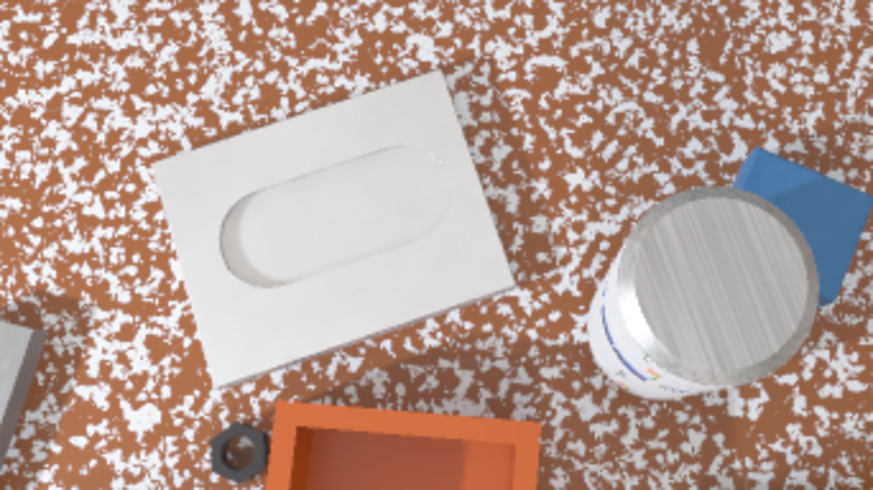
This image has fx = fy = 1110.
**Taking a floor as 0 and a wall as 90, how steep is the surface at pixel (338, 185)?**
1 deg

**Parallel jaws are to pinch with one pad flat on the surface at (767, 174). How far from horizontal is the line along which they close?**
89 deg

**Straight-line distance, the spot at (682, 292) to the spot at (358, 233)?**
16.9 centimeters

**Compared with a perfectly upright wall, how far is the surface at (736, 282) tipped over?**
90 deg

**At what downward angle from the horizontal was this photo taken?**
80 deg

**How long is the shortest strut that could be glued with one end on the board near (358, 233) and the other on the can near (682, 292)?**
2.9 centimeters

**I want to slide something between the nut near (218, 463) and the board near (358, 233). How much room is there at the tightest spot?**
1.4 centimeters

